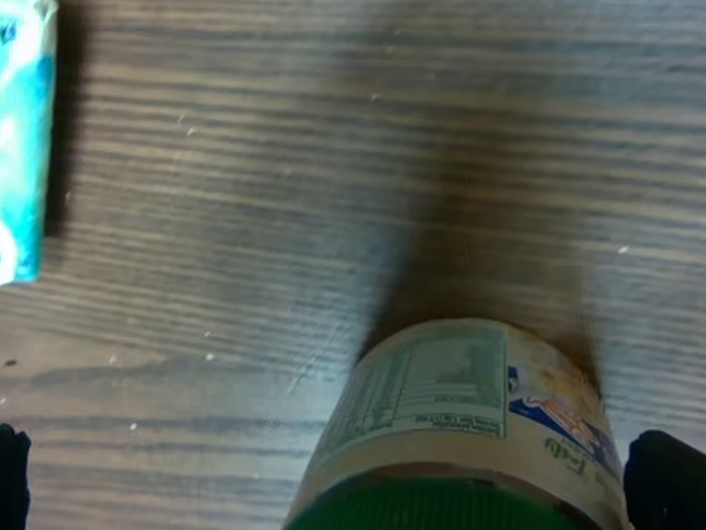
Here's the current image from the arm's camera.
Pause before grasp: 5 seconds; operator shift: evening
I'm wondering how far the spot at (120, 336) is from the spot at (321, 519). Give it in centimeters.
Somewhere around 10.4 cm.
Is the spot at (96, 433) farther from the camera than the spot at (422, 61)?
yep
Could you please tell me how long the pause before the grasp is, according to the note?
5 seconds
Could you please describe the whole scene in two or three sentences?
A container with a green lid and a printed label lies on a wood-grain surface at the bottom of the view. Part of a shiny blue-green and white item shows at the upper left, and small pale specks are scattered over the surface. Dark gripper tips appear at the lower left and lower right edges.
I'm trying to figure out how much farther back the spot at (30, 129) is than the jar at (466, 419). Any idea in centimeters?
Around 3.0 cm, I think.
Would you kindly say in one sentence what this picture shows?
It shows a labelled container with a green lid on a streaked brown wood-grain surface, with part of a blue-green and white item at the left edge.
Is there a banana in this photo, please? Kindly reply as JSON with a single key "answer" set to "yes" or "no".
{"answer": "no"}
